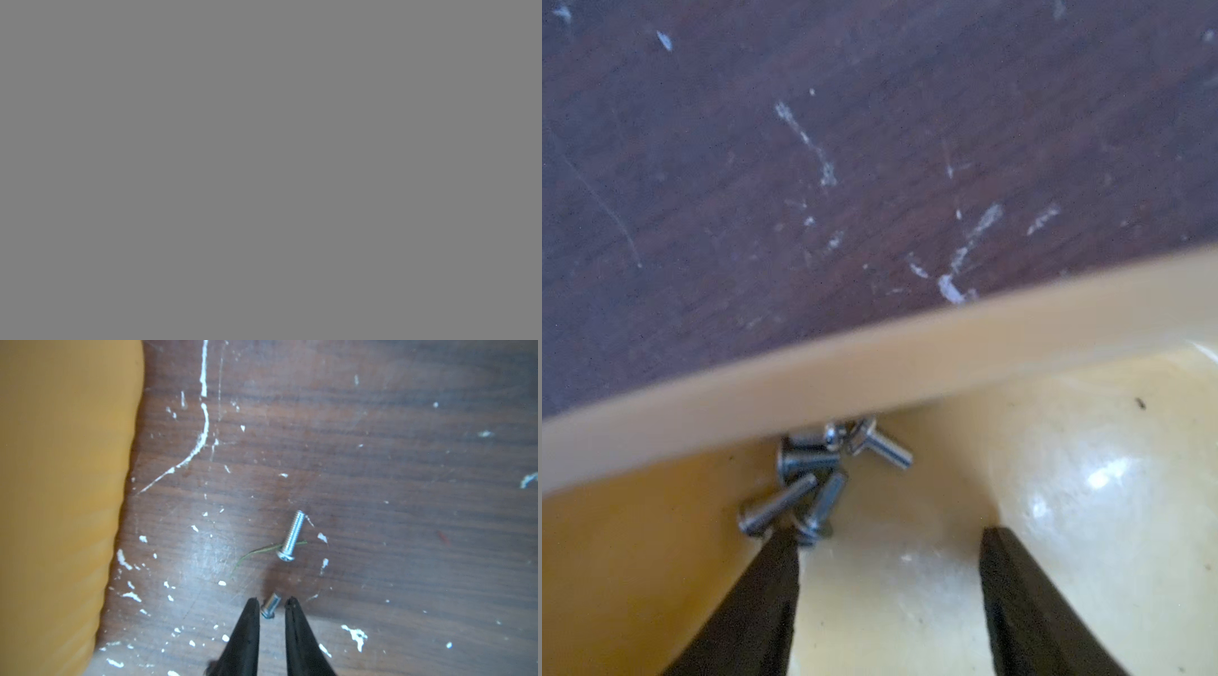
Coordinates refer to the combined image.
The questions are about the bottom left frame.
[request] Is the camera more than 2 inches away from the short screw @ (x=269, y=607)? True or false?
[reply] true
[request] Please estimate how far the short screw @ (x=269, y=607) lies from the longer screw @ (x=291, y=538). In inches, please. Digits only.
[reply] 1.6
[request] Camera-to-point at (x=317, y=582) range, in inches? Digits only.
[reply] 4.0
